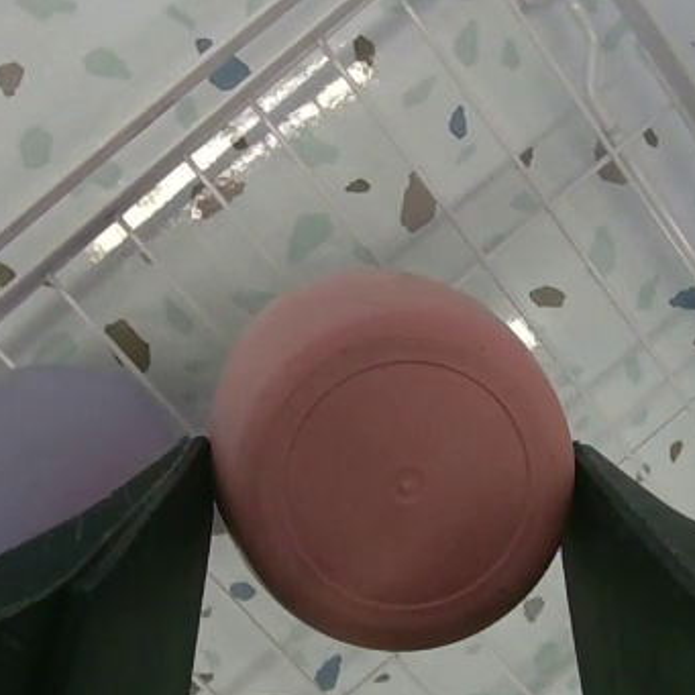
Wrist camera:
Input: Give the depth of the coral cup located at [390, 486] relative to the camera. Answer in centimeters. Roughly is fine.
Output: Maybe 12 cm.
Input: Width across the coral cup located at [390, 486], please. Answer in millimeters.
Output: Maybe 56 mm.
